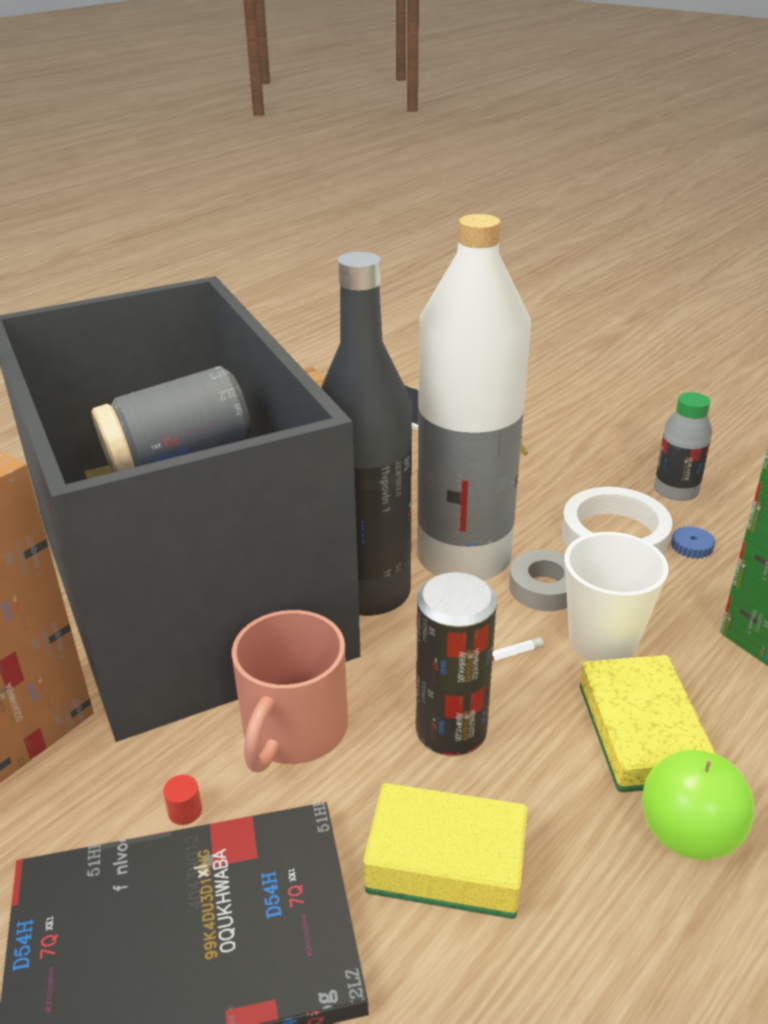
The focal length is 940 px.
<question>What depth does the camera see the bottle located at x=684, y=448 at?
a: 912 mm b: 1683 mm</question>
<answer>a</answer>
<question>How far from the camera would you say the can located at x=454, y=662 is?
a: 285 mm b: 1371 mm c: 626 mm</question>
<answer>c</answer>
<question>Depth estimate for the cup located at x=606, y=612, please.
a: 117 mm b: 392 mm c: 717 mm d: 215 mm</question>
<answer>c</answer>
<question>From where this photo was taken, how far away is the surface at x=362, y=504?
a: 363 mm b: 743 mm</question>
<answer>b</answer>
<question>How far away from the viewer does the surface at x=739, y=756 sit?
a: 681 mm b: 313 mm c: 1484 mm d: 143 mm</question>
<answer>a</answer>
<question>From where this photo was taken, how far away is the surface at x=69, y=290?
a: 3012 mm b: 1417 mm c: 666 mm</question>
<answer>b</answer>
<question>Quick one: depth of the surface at x=464, y=950?
a: 112 mm b: 564 mm c: 329 mm d: 192 mm</question>
<answer>b</answer>
<question>For my depth test, please say which of the surface at x=95, y=183 and the surface at x=619, y=684 is the farther object.
a: the surface at x=95, y=183 b: the surface at x=619, y=684</question>
<answer>a</answer>
